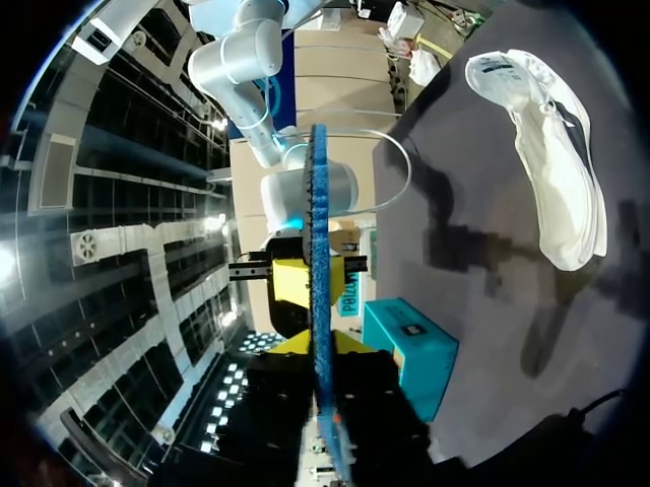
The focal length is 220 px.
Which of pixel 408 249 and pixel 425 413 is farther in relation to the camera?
pixel 408 249

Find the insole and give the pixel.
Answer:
[319, 254]

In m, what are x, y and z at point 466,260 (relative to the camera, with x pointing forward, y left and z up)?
(0.373, -0.297, -0.024)

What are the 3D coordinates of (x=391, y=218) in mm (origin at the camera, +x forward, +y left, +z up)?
(811, -269, 118)

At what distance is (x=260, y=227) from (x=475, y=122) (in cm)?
219.7

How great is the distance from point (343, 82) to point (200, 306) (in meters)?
6.514

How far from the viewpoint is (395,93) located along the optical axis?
74.98 inches

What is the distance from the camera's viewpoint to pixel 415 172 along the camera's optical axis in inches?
22.65

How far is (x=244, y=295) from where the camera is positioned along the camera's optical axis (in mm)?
7166

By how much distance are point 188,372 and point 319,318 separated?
6.702 metres

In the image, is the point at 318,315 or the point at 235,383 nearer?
the point at 318,315

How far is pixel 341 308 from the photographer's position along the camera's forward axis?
5.467ft

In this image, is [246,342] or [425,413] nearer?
[425,413]

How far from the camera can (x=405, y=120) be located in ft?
1.893

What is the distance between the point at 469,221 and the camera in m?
0.358

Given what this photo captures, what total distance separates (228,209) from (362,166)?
592.0 centimetres

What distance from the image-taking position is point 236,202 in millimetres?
2129

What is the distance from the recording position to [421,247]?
1.880ft
